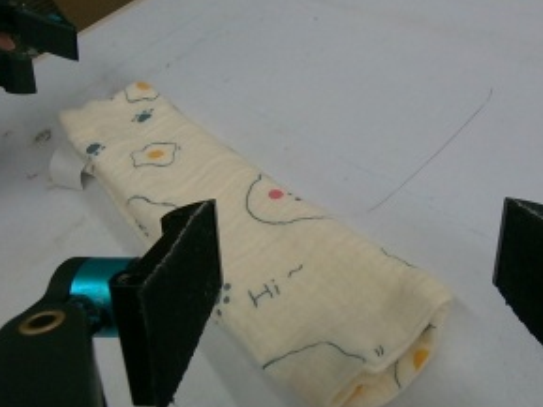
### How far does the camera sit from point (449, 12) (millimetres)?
303

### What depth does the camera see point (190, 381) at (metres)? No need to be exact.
0.18

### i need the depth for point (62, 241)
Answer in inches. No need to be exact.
11

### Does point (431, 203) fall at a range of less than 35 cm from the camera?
yes

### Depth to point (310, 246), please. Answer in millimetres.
179

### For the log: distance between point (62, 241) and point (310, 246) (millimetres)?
178

